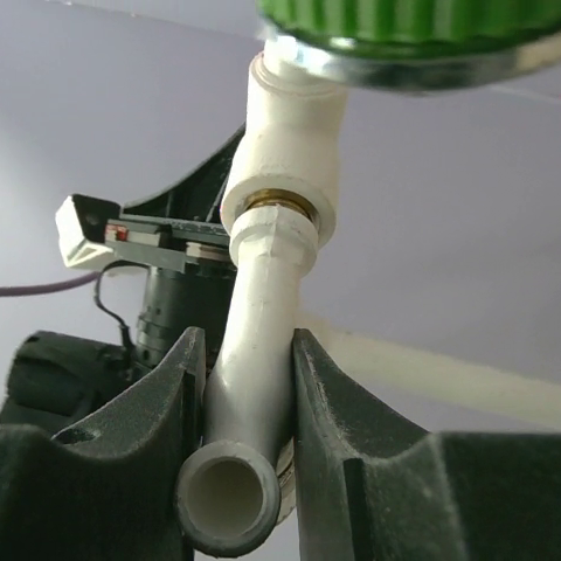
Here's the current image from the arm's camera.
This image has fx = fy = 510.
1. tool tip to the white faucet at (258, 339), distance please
It measures 2.4 centimeters.
